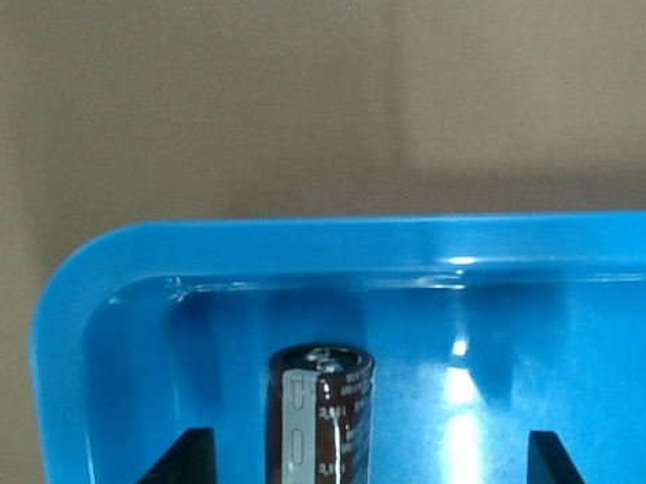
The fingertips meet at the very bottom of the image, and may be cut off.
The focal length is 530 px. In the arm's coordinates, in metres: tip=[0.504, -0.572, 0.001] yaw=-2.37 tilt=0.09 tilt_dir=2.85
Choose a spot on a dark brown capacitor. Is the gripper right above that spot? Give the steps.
Dark brown capacitor: pixel (321, 462)
Going straight down, the gripper lands at: (371, 461)
Gap right in the image ≈ -0.014 m
Gap up in the image ≈ 0.010 m
Image right, in the arm's axes = (cos(yaw), sin(yaw)) = (cos(-2.37), sin(-2.37)) = (-0.717, -0.697)
Image up, in the arm's axes = (-sin(yaw), cos(yaw)) = (0.697, -0.717)
Move = gap right · image right + gap up · image up = -0.014 · (-0.717, -0.697) + 0.010 · (0.697, -0.717) = (0.017, 0.003) m
Target = tip + move = (0.504, -0.572) + (0.017, 0.003) = (0.521, -0.569) m
Length of the move = √(0.017² + 0.003²) = 0.017 m
Lined up (within 0.02 m)? 0.017 < 0.02, so yes
